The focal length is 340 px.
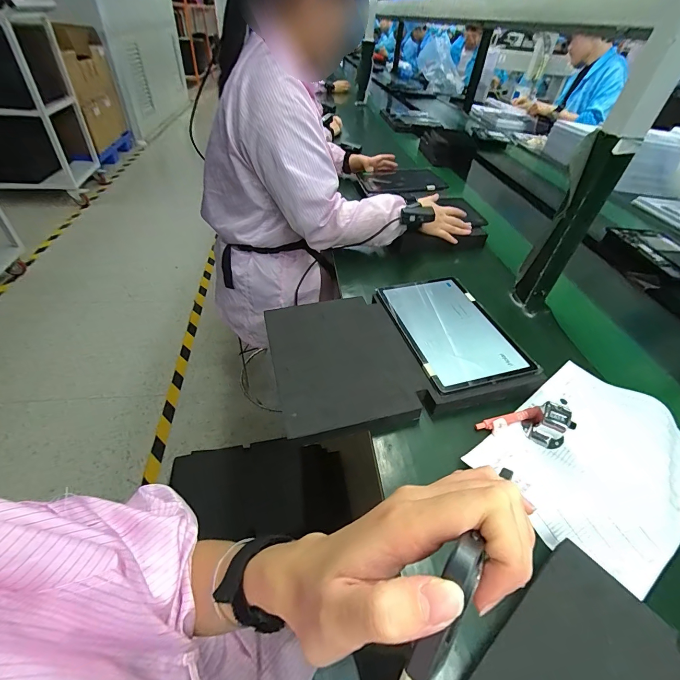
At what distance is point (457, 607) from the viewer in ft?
0.380

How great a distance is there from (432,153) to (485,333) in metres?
1.060

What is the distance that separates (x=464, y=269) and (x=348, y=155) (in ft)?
2.136

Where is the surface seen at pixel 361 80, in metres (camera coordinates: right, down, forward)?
(0.136, -1.666, 2.186)

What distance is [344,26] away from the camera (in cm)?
77.1

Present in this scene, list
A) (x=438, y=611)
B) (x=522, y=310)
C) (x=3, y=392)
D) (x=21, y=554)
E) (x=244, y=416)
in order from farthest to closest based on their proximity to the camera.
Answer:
(x=3, y=392)
(x=244, y=416)
(x=522, y=310)
(x=21, y=554)
(x=438, y=611)

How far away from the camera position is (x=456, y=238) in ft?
2.685

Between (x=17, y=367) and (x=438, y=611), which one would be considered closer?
(x=438, y=611)

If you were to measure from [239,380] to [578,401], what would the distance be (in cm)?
124.7

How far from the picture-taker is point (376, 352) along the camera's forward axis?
52.3cm

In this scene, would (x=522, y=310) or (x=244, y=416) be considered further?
(x=244, y=416)

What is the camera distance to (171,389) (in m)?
1.437

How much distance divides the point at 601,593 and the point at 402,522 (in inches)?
12.74

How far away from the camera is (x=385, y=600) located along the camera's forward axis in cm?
11.5

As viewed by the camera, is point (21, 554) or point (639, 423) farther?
point (639, 423)

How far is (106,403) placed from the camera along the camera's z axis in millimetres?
1395

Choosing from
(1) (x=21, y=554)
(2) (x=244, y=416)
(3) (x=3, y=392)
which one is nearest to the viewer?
(1) (x=21, y=554)

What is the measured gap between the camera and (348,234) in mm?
739

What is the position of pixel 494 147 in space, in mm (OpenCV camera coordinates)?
(838, -1044, 1841)

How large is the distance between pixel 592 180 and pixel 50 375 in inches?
80.91

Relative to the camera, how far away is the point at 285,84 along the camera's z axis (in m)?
0.683

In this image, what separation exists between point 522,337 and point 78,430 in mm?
1553

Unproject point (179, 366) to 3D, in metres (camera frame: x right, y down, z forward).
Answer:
(-0.720, 0.121, 1.525)
